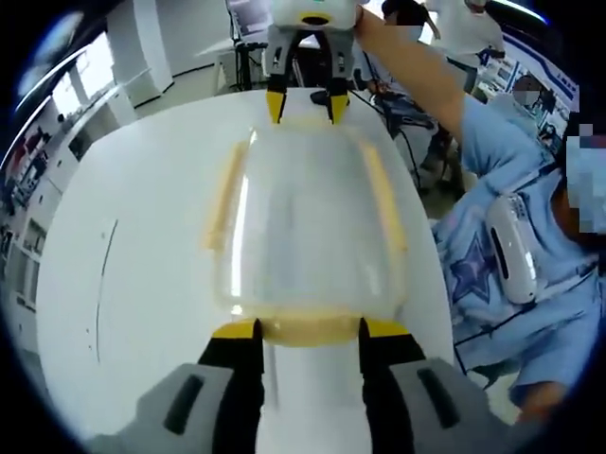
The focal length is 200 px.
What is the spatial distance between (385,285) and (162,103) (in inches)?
139.80

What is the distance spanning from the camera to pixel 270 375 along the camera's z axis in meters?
0.173

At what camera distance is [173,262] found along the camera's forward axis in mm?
231

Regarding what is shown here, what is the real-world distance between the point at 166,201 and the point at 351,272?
312 mm

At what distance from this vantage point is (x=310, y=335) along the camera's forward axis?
10.7 cm

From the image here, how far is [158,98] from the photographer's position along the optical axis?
217.4 cm

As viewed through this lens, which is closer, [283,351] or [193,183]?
[283,351]

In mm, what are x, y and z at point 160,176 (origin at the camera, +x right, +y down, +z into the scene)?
(-291, -99, 309)

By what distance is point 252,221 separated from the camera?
0.680 ft

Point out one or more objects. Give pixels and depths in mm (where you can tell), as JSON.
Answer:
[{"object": "yellow end latch", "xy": [309, 333], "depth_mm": 107}, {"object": "white table", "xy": [133, 284]}, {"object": "clear plastic storage box", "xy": [303, 227]}, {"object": "light blue shirt", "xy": [556, 267]}]

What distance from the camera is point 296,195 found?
0.728ft

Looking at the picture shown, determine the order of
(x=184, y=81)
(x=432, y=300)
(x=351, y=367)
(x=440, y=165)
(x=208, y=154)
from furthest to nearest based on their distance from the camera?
1. (x=184, y=81)
2. (x=440, y=165)
3. (x=208, y=154)
4. (x=432, y=300)
5. (x=351, y=367)

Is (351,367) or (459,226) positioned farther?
(459,226)

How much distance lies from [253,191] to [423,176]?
1.071m

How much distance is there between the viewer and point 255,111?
408 mm

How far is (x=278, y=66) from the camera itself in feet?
0.541

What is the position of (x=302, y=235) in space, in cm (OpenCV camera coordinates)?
(-0.5, 0.9, 20.4)

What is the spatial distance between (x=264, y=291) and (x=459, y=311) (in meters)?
0.305
